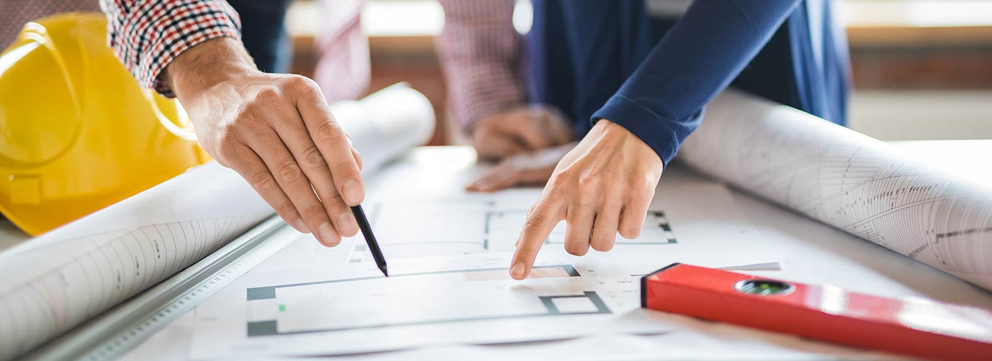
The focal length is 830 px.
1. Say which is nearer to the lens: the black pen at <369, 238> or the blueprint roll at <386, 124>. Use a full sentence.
Of the black pen at <369, 238> and the blueprint roll at <386, 124>, the camera is closer to the black pen.
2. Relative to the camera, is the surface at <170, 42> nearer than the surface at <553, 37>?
yep
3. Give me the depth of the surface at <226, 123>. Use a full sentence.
The surface at <226, 123> has a depth from the camera of 66.8 centimeters.
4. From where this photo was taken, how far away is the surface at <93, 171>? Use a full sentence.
From the viewpoint of this photo, the surface at <93, 171> is 74.9 centimeters away.
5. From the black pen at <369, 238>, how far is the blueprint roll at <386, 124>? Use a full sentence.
Measured point to point, the black pen at <369, 238> and the blueprint roll at <386, 124> are 43.2 centimeters apart.
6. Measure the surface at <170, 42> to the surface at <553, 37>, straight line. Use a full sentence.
distance from the surface at <170, 42> to the surface at <553, 37> is roughly 63.1 centimeters
